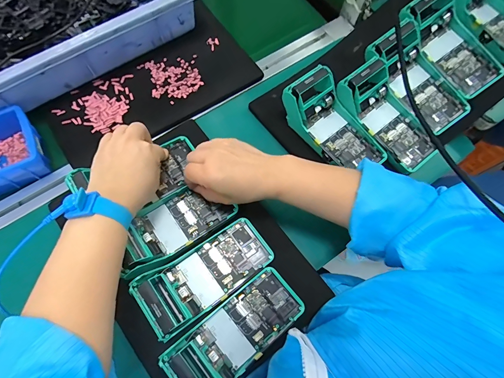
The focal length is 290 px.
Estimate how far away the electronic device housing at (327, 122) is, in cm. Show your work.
Edge pixels: (316, 66), (381, 163)
Real size ≈ 17.3 cm
Apparent size = √((381 - 316)² + (163 - 66)²) = 117 px
Depth = focal length · real size / apparent size = 290 · 17.3 / 117 = 42.9 cm
